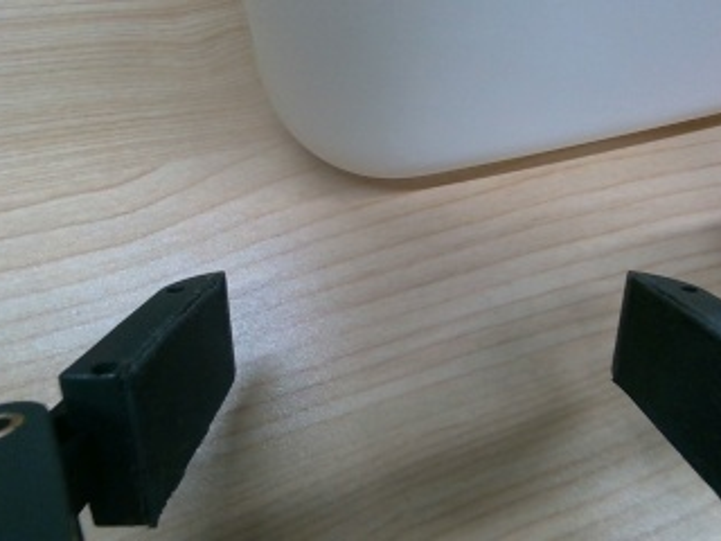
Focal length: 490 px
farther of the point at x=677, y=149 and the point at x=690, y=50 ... point at x=677, y=149
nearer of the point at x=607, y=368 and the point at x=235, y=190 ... point at x=607, y=368
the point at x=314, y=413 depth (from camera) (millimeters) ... 106
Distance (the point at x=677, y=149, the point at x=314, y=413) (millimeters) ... 130
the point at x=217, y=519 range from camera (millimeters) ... 96
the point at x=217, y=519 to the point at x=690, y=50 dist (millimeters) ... 139
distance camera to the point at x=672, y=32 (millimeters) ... 97
